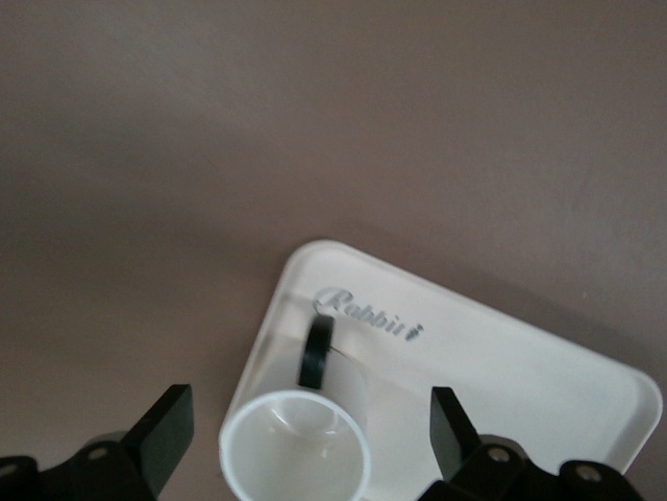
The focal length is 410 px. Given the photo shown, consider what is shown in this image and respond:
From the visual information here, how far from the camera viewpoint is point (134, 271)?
333mm

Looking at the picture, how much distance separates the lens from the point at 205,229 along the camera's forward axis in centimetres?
32.1

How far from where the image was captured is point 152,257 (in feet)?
1.08

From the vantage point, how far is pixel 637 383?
30.9 cm

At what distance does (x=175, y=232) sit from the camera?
324mm

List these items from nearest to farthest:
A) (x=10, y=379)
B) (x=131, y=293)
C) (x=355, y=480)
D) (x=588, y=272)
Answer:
(x=355, y=480) → (x=588, y=272) → (x=131, y=293) → (x=10, y=379)

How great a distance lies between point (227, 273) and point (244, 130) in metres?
0.11

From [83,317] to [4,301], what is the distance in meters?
0.07

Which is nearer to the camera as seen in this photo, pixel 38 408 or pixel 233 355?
pixel 233 355

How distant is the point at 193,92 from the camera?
0.30 metres

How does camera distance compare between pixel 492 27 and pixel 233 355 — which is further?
pixel 233 355

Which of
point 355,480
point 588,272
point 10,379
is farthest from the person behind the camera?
point 10,379

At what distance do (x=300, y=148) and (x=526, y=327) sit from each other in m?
0.22

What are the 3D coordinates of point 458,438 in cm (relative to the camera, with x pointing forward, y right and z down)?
(11.5, 3.5, 5.2)

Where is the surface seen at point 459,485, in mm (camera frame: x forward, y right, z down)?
(92, 28, 53)

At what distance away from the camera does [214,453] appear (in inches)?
14.02

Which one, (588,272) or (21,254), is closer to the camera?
(588,272)

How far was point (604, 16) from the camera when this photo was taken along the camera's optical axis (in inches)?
10.64

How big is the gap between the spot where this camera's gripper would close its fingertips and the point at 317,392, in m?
0.09

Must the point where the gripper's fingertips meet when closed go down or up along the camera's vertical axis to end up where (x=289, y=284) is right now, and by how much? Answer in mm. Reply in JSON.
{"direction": "up", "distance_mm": 39}

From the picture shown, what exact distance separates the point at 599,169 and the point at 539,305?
107 mm

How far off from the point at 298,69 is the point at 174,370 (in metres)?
0.26

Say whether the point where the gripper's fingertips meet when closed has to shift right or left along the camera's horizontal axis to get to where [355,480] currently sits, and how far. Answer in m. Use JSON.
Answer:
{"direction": "right", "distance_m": 0.023}

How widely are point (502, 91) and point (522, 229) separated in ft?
0.33

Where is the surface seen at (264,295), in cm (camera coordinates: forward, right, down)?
(32.7, -5.9, 3.3)

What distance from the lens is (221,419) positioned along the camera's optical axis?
1.147 feet

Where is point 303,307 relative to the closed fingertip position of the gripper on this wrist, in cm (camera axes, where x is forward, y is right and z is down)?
(15.8, -1.6, -2.1)
